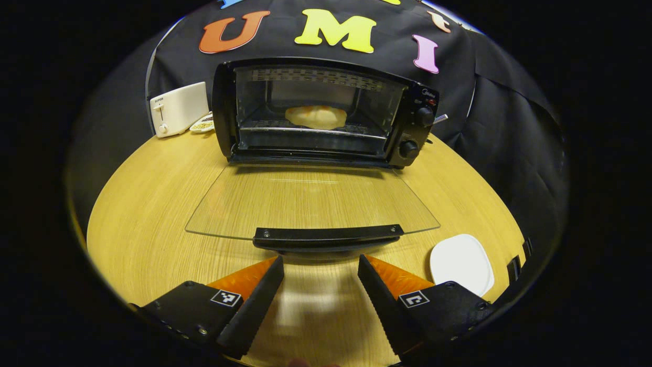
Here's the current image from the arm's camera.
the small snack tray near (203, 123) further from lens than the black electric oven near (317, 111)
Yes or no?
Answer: Yes.
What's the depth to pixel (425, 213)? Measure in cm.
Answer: ~21 cm.
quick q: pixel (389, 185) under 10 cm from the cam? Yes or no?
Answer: No.
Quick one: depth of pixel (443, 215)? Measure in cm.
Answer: ~21 cm.
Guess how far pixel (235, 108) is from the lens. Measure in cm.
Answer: ~19 cm.
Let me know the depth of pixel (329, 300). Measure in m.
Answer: ~0.11 m.
